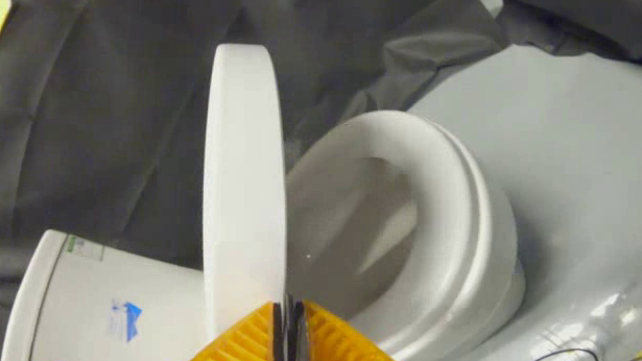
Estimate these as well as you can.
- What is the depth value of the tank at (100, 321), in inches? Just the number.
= 15.8
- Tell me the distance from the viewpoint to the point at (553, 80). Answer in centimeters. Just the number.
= 55.2
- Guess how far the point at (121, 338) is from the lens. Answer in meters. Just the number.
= 0.399
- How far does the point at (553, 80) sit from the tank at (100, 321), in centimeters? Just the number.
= 98.6
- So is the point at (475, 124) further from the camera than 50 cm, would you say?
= yes
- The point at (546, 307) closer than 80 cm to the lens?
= yes
